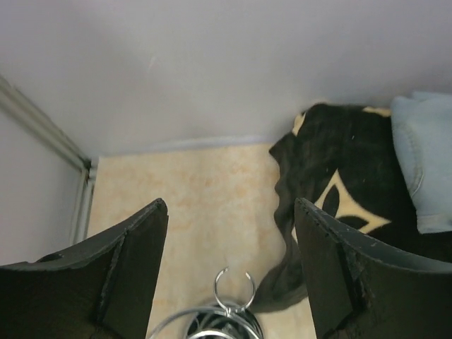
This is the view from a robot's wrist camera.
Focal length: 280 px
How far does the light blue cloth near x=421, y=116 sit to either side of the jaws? 280 mm to the right
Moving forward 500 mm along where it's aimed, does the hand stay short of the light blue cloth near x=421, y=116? no
